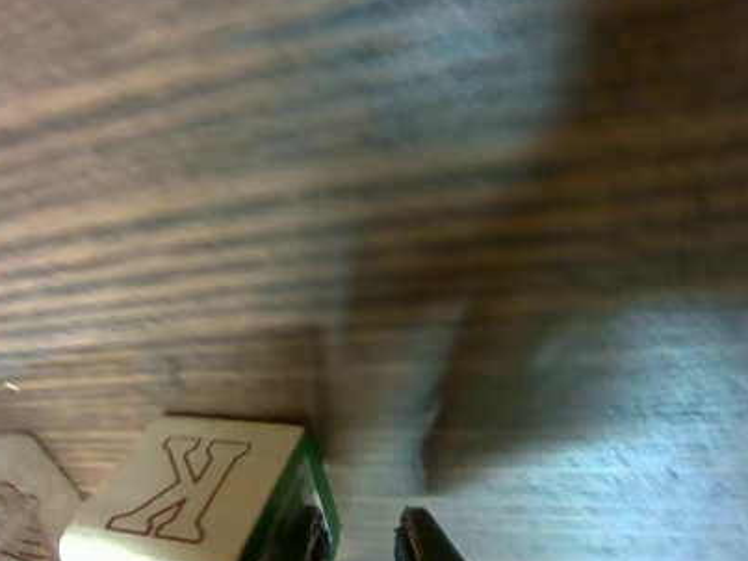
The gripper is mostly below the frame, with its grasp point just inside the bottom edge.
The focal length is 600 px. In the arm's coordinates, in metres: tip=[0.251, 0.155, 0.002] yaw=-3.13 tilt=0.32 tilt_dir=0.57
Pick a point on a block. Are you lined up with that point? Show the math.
Block: at (164, 543)
Where the gripper would land: (376, 485)
Error right in the picture ≈ -0.025 m
Error up in the picture ≈ 0.007 m (as if seen from straight overhead; perspective puts the point's pixel below the landing spot)
Picture right, in the arm's axes = (cos(yaw), sin(yaw)) = (cos(-3.13), sin(-3.13)) = (-1.000, -0.012)
Picture up, in the arm's axes = (-sin(yaw), cos(yaw)) = (0.012, -1.000)
Move = error right · picture right + error up · picture up = -0.025 · (-1.000, -0.012) + 0.007 · (0.012, -1.000) = (0.025, -0.007) m
Goal = tip + move = (0.251, 0.155) + (0.025, -0.007) = (0.276, 0.148) m
Distance to move = √(0.025² + (-0.007)²) = 0.026 m
Lined up (within 0.02 m)? 0.026 ≥ 0.02, so no
